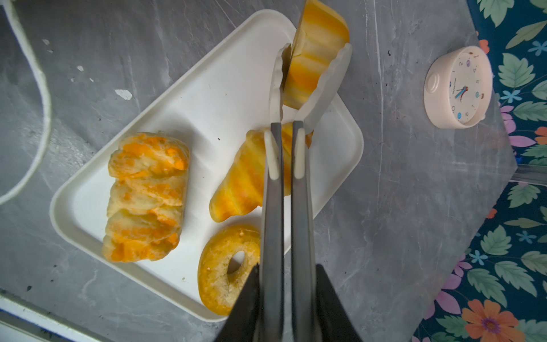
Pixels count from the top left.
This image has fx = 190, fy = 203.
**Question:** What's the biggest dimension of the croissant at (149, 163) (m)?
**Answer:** About 0.106 metres

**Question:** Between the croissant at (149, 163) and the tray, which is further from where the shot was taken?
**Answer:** The tray

